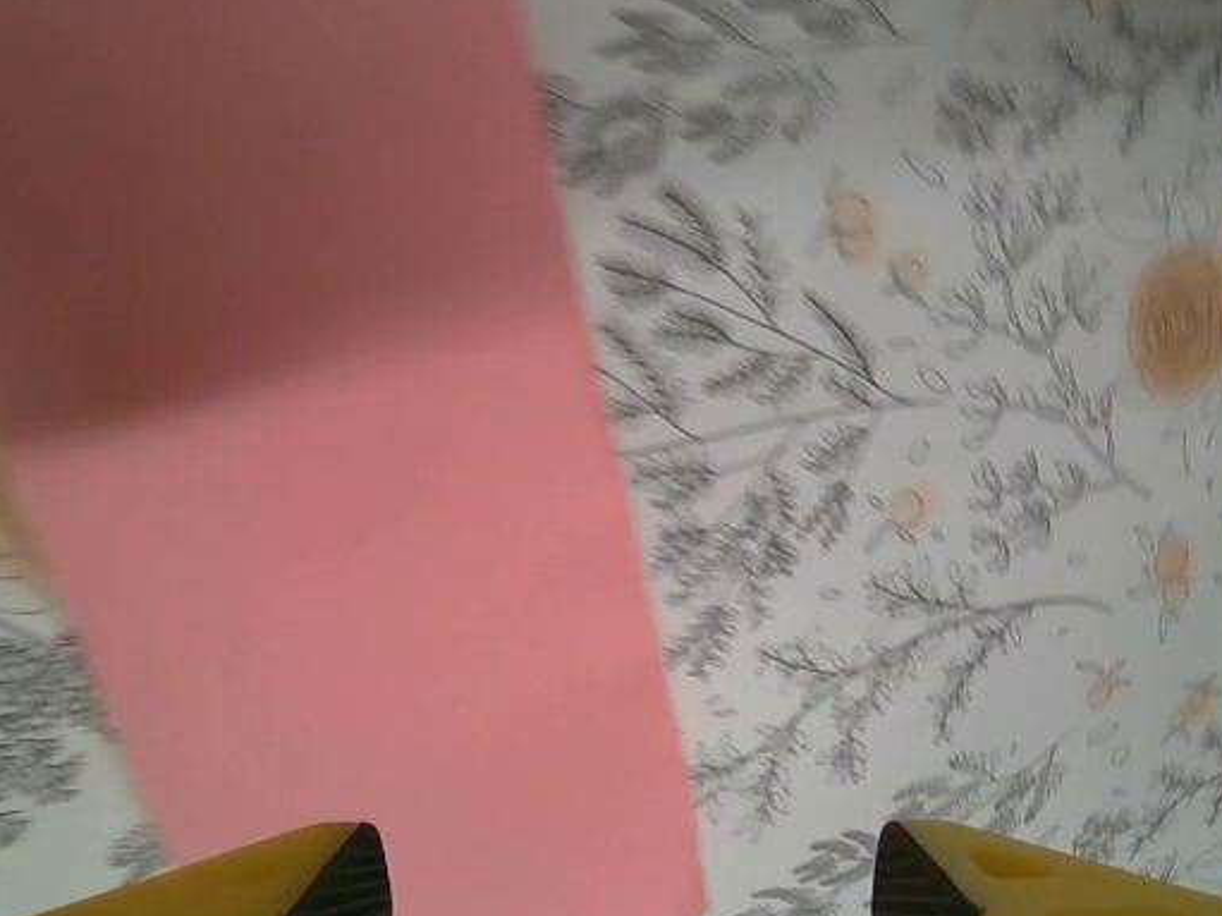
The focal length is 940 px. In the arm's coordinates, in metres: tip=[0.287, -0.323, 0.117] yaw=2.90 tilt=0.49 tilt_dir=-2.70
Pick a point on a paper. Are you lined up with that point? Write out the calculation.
Paper: at (225, 199)
Where the gripper would land: (433, 624)
Error right in the picture ≈ -0.033 m
Error up in the picture ≈ 0.080 m
Picture right, in the arm's axes = (cos(yaw), sin(yaw)) = (cos(2.90), sin(2.90)) = (-0.971, 0.239)
Picture up, in the arm's axes = (-sin(yaw), cos(yaw)) = (-0.239, -0.971)
Move = error right × picture right + error up × picture up = -0.033 × (-0.971, 0.239) + 0.080 × (-0.239, -0.971) = (0.013, -0.086) m
New position = tip + move = (0.287, -0.323) + (0.013, -0.086) = (0.300, -0.409) m
Distance to move = √(0.013² + (-0.086)²) = 0.087 m
Lined up (within 0.02 m)? 0.087 ≥ 0.02, so no
